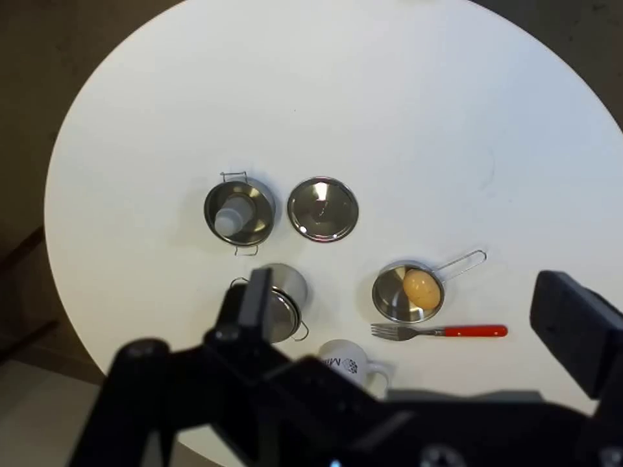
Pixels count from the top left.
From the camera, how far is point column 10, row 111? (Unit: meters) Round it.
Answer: 1.76
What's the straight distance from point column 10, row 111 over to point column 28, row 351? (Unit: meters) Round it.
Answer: 1.33
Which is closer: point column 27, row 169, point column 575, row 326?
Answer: point column 575, row 326
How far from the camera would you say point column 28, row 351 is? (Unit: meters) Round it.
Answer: 2.48
